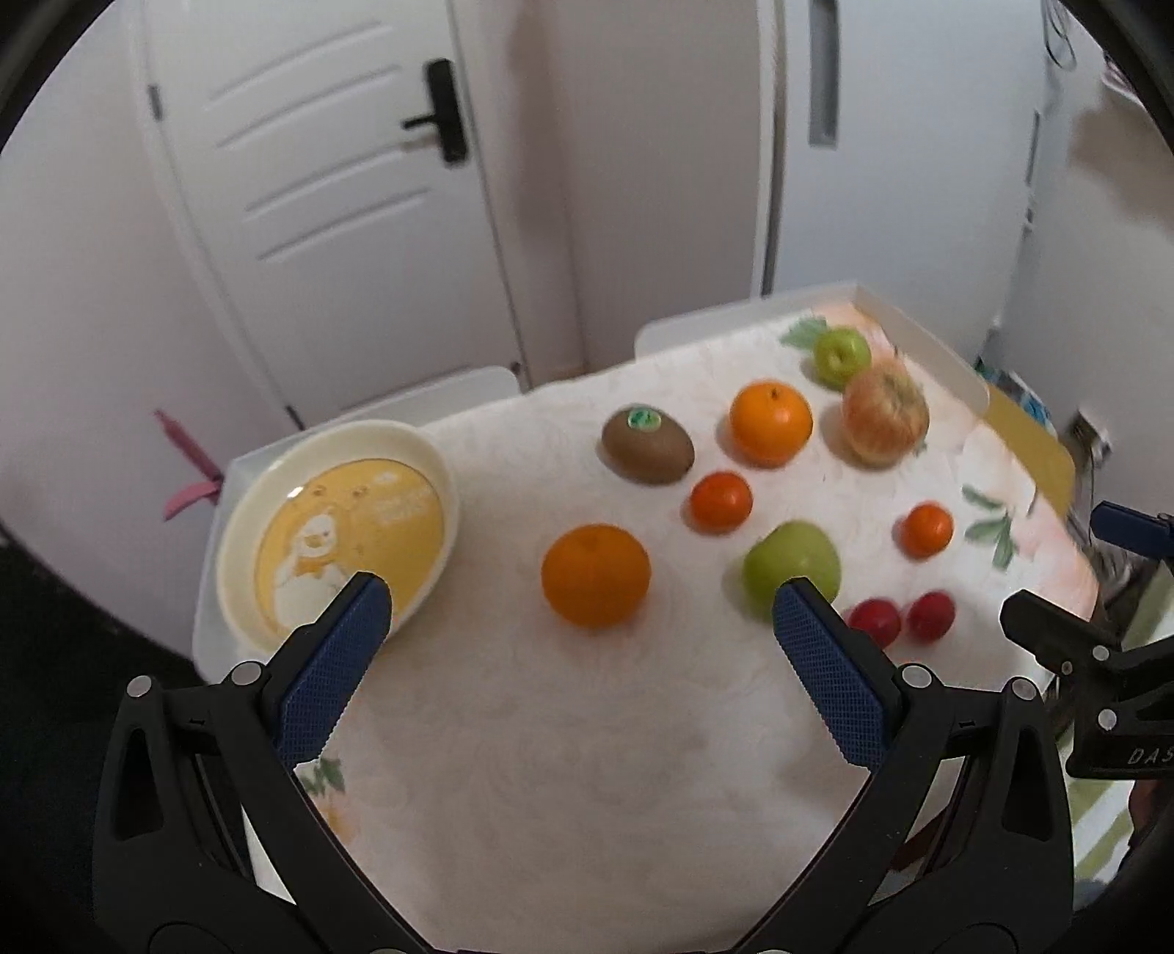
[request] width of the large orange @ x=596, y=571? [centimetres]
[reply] 5.4 cm
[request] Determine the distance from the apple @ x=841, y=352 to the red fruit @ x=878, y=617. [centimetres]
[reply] 21.8 cm
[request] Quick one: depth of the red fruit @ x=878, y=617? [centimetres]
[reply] 19.0 cm
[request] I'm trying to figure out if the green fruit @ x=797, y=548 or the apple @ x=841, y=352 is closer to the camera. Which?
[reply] The green fruit
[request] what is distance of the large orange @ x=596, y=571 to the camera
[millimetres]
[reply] 214 mm
